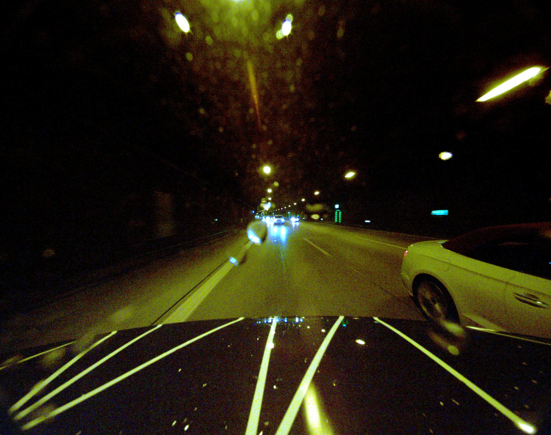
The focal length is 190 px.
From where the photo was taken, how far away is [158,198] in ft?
28.4

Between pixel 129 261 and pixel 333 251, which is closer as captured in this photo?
pixel 129 261

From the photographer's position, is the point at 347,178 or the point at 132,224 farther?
the point at 347,178

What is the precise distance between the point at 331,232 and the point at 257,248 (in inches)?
394

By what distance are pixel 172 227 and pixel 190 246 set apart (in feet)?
5.27

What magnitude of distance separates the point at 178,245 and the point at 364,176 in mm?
14833

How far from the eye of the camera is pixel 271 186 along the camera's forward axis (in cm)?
2201

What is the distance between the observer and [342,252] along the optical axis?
8.62m

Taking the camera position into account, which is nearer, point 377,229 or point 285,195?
point 377,229

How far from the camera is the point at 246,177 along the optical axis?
16793mm

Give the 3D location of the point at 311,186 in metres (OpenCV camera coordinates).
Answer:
(3.98, -3.76, 22.22)

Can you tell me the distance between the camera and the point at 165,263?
7468 mm

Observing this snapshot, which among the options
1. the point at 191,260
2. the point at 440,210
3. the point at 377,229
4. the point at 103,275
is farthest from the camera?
the point at 377,229

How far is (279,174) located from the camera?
1585 cm

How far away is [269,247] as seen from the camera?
10.5 metres

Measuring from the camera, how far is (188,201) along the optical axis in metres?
11.8

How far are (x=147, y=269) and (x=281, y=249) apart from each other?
5.80m

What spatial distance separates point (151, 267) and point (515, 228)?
15.3 metres

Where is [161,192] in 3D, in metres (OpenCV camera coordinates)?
(-5.30, -1.25, 8.94)

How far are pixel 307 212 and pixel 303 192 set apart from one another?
97.9 ft

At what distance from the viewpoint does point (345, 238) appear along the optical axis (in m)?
13.0

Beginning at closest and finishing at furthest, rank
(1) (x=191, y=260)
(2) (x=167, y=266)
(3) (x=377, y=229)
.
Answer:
(2) (x=167, y=266) → (1) (x=191, y=260) → (3) (x=377, y=229)

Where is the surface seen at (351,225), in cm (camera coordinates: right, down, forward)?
(1015, 72, 2639)
